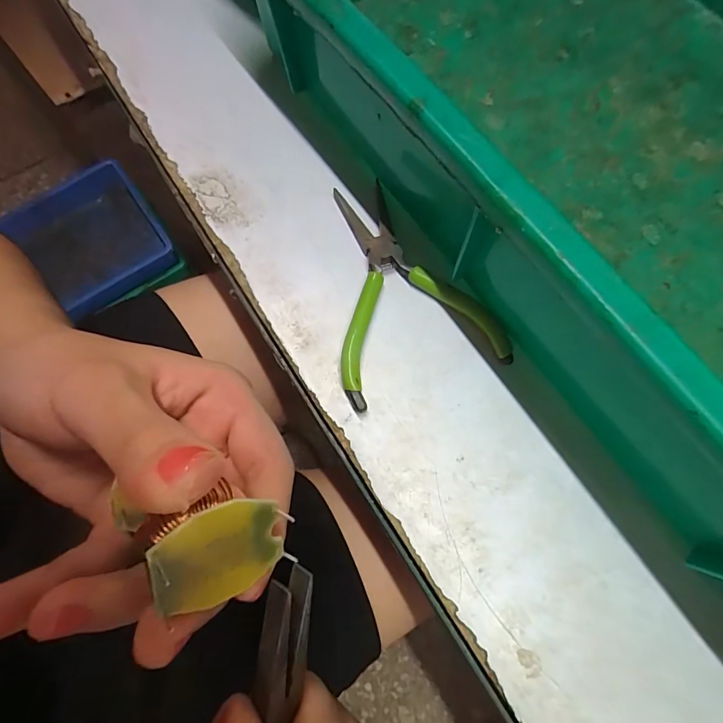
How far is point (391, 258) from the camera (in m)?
0.192
